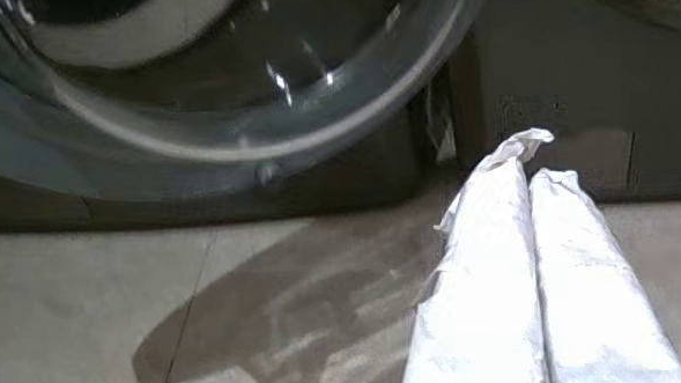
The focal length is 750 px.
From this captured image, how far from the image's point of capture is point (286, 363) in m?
0.947

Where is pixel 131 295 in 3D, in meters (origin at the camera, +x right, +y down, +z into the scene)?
(-0.278, 0.143, 1.071)

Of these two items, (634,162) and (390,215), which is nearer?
(634,162)

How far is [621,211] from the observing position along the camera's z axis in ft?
3.266

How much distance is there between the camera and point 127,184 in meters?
0.647

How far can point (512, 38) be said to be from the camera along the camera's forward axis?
0.831 meters

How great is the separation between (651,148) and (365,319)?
0.424 m

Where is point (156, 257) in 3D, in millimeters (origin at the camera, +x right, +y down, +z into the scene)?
(-254, 95, 1112)

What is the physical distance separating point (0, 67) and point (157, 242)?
0.591 metres

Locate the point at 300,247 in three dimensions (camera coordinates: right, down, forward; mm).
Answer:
(-53, 78, 1070)

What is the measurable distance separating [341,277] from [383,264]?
0.058 meters

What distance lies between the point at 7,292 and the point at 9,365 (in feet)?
0.417

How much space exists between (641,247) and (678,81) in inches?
9.11

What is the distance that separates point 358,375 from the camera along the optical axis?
91.5 cm

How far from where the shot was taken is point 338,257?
3.432 ft

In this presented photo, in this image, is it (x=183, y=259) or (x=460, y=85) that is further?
(x=183, y=259)

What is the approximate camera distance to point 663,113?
0.871m

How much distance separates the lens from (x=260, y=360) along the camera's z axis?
0.958 m

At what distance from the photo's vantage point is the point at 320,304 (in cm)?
99.7

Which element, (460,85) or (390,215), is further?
(390,215)

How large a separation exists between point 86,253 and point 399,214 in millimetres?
451
